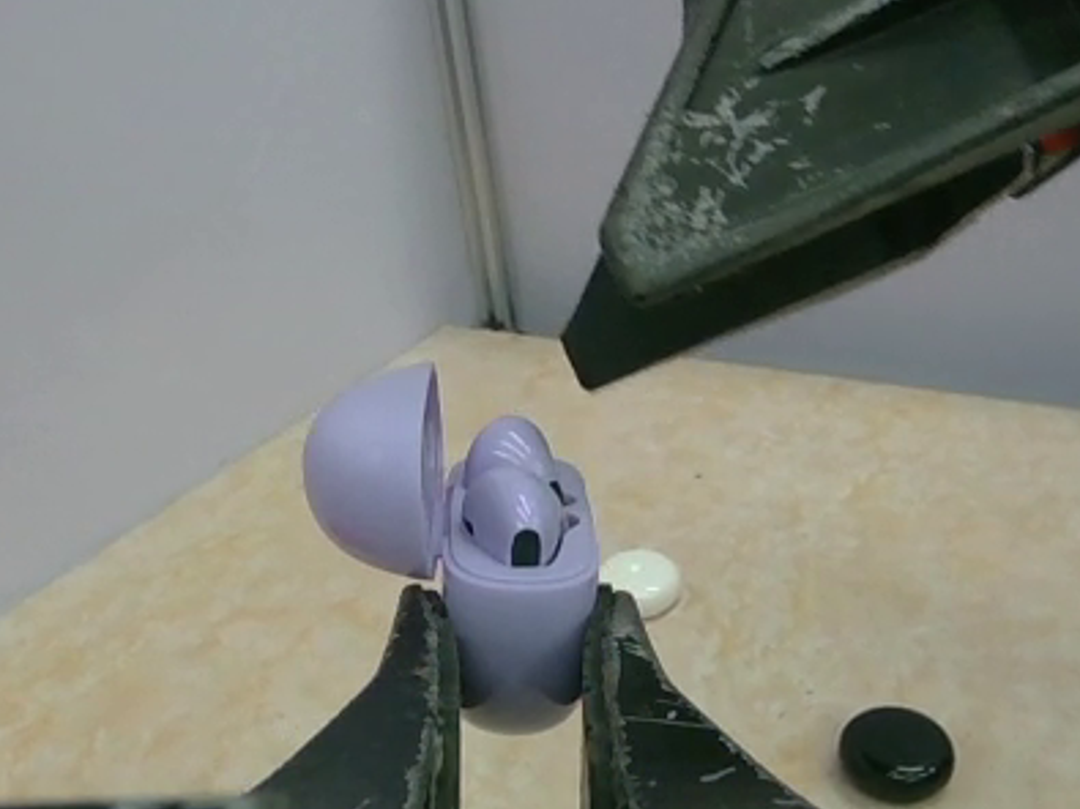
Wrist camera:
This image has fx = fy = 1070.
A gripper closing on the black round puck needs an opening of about 4.8 centimetres.
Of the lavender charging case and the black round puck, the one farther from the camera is the black round puck.
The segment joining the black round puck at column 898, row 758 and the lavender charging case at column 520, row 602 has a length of 38.3 centimetres.
